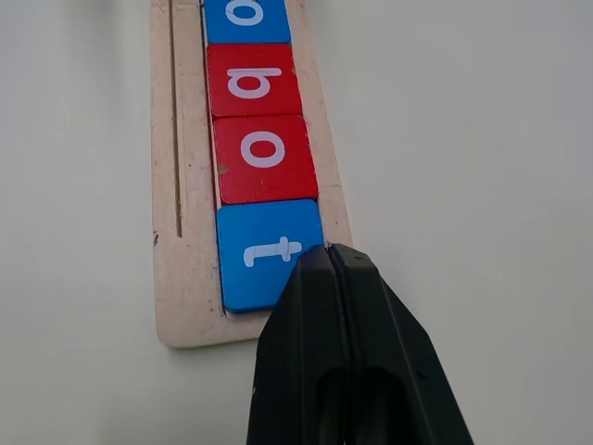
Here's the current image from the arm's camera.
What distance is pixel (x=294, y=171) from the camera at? 11.1cm.
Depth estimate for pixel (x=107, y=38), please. 13.8cm.
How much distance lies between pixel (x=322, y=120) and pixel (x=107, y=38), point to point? 8.8cm.
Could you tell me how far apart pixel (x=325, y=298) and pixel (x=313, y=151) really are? 6.3cm.
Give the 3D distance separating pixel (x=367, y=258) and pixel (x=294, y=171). 3.7cm.
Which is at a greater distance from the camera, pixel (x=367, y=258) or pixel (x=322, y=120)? Pixel (x=322, y=120).
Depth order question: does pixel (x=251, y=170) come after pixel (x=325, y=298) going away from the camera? Yes.
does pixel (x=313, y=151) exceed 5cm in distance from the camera Yes.
